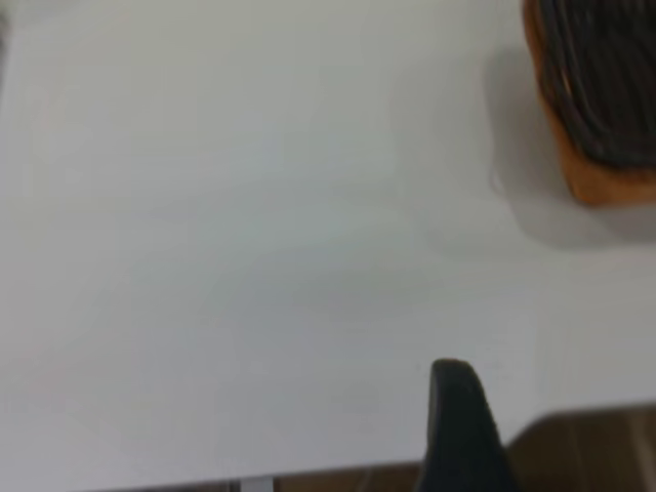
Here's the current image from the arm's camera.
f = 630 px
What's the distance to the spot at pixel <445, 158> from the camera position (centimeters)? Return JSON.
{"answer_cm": 55}
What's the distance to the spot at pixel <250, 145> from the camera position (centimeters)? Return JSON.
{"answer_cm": 57}
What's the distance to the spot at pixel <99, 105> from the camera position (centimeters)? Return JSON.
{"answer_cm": 60}
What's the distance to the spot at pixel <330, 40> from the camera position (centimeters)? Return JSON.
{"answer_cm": 62}
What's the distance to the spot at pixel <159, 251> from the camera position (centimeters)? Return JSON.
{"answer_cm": 53}
